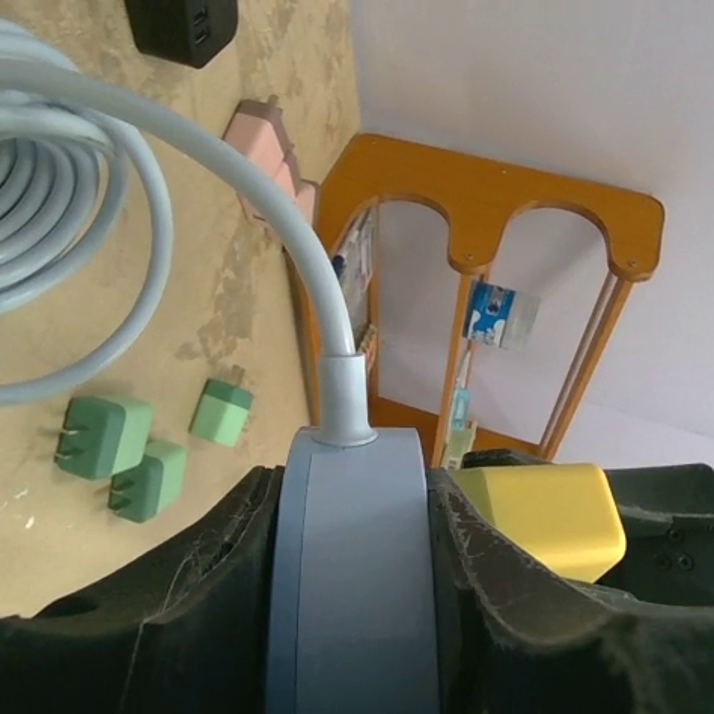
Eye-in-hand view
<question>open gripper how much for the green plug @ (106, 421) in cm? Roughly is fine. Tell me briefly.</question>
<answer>The green plug @ (106, 421) is roughly 5 centimetres across.</answer>
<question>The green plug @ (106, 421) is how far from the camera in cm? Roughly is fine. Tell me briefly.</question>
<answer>From where the picture was taken, the green plug @ (106, 421) is about 34 centimetres away.</answer>
